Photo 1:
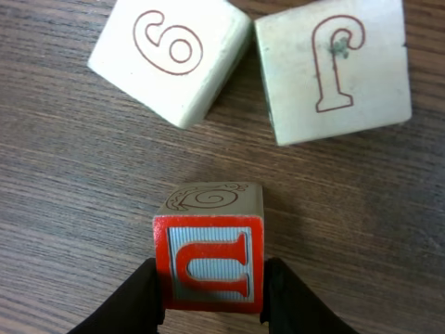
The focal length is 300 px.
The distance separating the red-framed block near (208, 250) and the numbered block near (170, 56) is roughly 50 mm.
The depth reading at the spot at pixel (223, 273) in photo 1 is 82 mm.
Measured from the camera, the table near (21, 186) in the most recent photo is 119 mm away.
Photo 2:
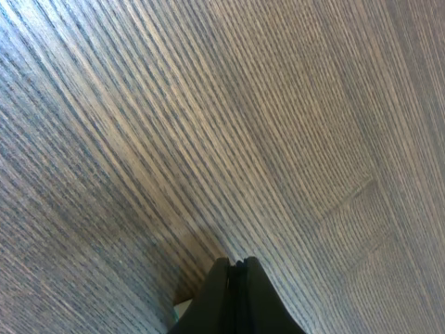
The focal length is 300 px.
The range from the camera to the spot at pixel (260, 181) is 123 mm.
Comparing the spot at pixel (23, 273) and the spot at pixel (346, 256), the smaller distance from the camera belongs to the spot at pixel (23, 273).
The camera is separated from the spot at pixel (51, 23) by 89 mm.
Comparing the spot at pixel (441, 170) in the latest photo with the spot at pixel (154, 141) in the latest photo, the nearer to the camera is the spot at pixel (154, 141) in the latest photo.
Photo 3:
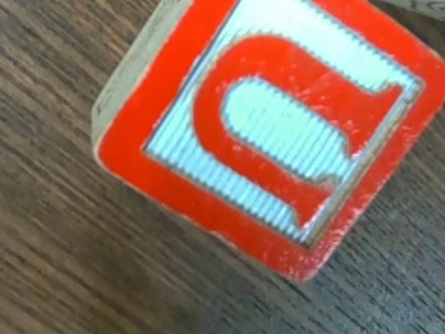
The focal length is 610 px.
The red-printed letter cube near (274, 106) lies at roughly 66 mm from the camera.
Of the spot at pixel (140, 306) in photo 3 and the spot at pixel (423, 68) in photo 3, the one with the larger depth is the spot at pixel (140, 306) in photo 3.
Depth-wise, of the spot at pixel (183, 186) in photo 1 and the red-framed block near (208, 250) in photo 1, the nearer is the red-framed block near (208, 250) in photo 1.
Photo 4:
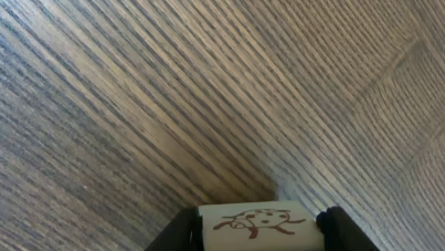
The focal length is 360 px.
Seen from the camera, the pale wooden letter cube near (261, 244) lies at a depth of 83 mm.
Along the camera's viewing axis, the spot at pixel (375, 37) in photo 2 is 138 mm out.
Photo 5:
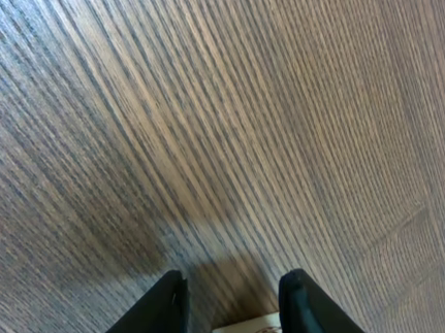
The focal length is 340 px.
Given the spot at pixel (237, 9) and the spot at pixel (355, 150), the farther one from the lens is the spot at pixel (355, 150).
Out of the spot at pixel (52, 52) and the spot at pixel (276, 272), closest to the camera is the spot at pixel (52, 52).
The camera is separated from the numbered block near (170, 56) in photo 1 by 70 mm.
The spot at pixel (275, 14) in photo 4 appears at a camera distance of 109 mm.
